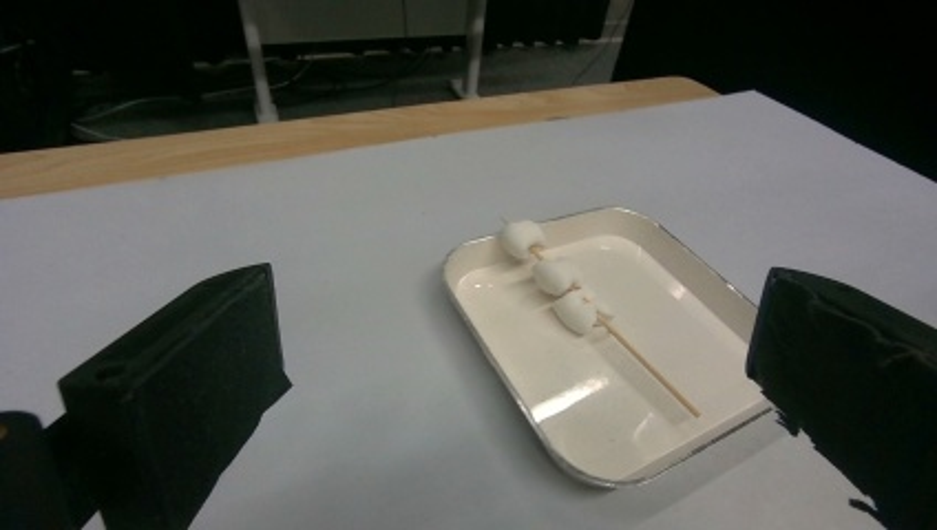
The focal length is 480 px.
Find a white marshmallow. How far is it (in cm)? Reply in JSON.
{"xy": [558, 277], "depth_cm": 25.5}
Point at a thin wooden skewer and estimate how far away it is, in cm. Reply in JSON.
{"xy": [538, 248], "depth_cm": 28.2}
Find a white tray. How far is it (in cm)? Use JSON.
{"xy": [615, 429], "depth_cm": 21.6}
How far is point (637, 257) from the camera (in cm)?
30.6
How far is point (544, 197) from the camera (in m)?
0.348
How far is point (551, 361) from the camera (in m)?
0.241
